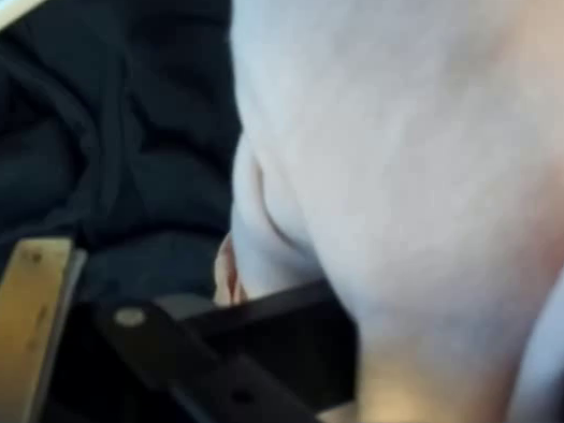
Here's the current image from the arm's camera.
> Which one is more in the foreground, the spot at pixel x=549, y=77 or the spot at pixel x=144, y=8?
It's the spot at pixel x=549, y=77.
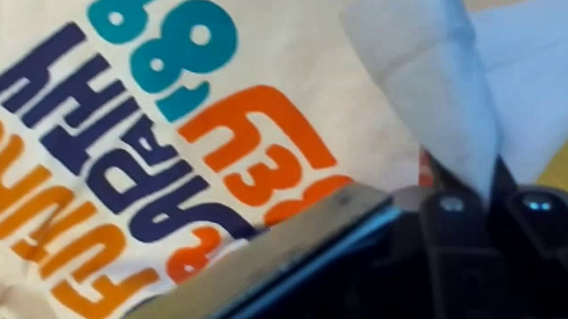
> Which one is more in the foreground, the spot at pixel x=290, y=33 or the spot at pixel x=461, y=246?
It's the spot at pixel x=461, y=246.
